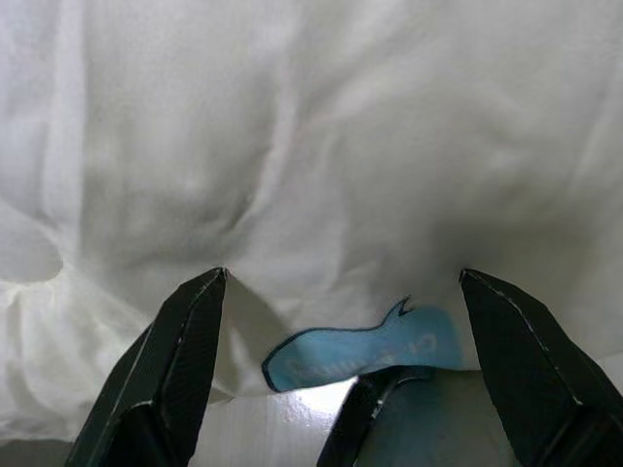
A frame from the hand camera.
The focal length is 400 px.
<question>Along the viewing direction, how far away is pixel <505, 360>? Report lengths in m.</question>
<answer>0.089 m</answer>
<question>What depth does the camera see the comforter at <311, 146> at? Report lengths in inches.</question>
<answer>3.4 in</answer>
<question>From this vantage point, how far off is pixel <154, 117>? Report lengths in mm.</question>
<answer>80 mm</answer>
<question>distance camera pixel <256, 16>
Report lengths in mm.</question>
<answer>73 mm</answer>
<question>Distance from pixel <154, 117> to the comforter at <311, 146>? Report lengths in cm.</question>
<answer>3.3 cm</answer>
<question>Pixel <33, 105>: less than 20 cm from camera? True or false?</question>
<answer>True</answer>
